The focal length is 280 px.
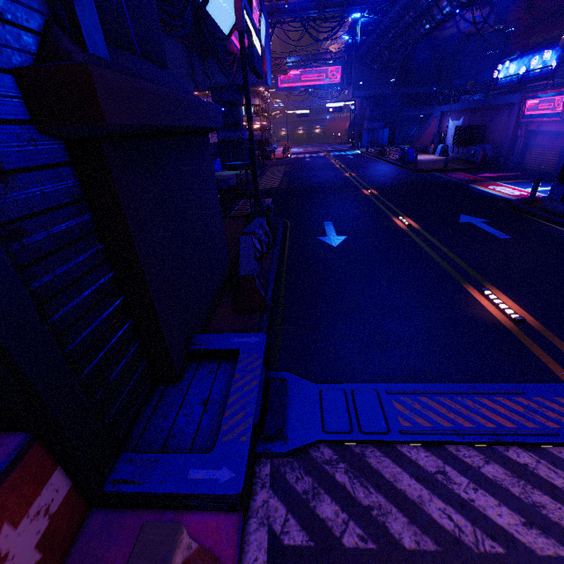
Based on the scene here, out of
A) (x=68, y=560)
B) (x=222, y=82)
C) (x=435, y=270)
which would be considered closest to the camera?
(x=68, y=560)

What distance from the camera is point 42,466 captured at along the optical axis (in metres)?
2.47

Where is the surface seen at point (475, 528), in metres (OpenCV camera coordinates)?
(1.90, 2.42, 2.78)

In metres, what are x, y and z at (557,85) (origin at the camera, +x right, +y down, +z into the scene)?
(16.54, -11.78, 16.94)

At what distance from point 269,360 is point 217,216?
3.63 metres

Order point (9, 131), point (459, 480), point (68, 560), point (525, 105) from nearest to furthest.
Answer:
point (9, 131), point (68, 560), point (459, 480), point (525, 105)

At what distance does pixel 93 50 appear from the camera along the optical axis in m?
2.95

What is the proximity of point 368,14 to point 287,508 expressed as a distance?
36.9 metres

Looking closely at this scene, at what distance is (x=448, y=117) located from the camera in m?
28.1

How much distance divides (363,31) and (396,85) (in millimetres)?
14196

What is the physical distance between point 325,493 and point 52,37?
5270mm

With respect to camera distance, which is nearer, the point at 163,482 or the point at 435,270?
the point at 163,482

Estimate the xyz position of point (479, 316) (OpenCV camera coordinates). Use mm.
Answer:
(3998, 703, 5699)

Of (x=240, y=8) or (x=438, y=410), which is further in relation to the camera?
(x=240, y=8)

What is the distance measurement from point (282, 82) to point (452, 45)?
31.8 m

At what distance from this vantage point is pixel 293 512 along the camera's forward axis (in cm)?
298

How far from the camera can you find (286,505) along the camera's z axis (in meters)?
3.04

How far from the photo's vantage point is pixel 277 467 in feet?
11.1

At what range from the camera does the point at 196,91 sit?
2884 cm

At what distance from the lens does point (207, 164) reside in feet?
19.9

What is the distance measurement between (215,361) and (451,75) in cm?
5454

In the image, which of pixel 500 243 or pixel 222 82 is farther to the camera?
pixel 222 82

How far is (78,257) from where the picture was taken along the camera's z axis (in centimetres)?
294
